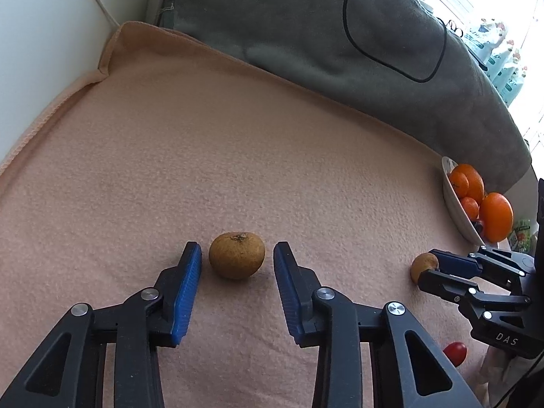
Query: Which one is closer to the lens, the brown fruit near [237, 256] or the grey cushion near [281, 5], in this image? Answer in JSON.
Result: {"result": "brown fruit"}
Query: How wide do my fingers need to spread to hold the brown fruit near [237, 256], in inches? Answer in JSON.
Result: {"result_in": 1.1}
